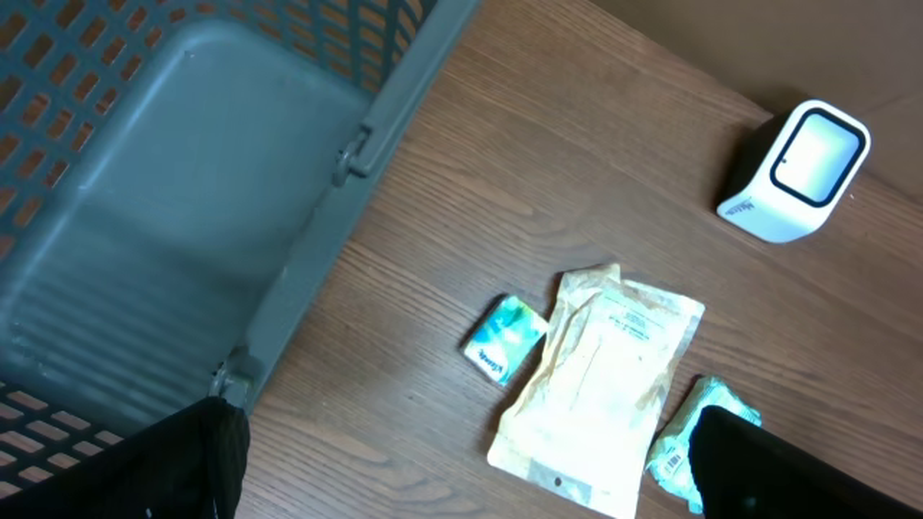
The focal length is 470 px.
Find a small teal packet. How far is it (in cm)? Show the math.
Location: (502, 342)
Opposite edges: (479, 370), (527, 306)
Size in pixels = sqrt((527 - 479)^2 + (370 - 306)^2) = 80 px
Actual size: about 7.4 cm
Distance = focal length * actual size / size in pixels = 470 * 7.4 / 80 = 43.5 cm
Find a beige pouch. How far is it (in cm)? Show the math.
Location: (603, 382)
Opposite edges: (541, 359), (660, 411)
Size in pixels = sqrt((660 - 541)^2 + (411 - 359)^2) = 130 px
Actual size: about 12.6 cm
Distance = focal length * actual size / size in pixels = 470 * 12.6 / 130 = 45.6 cm
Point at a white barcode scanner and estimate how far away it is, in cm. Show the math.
Location: (796, 170)
Opposite edges: (768, 152), (835, 204)
Size in pixels = sqrt((835 - 768)^2 + (204 - 152)^2) = 85 px
Actual size: about 8.7 cm
Distance = focal length * actual size / size in pixels = 470 * 8.7 / 85 = 48.1 cm
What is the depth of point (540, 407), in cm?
43.4
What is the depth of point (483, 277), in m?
0.47
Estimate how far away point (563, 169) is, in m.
0.50
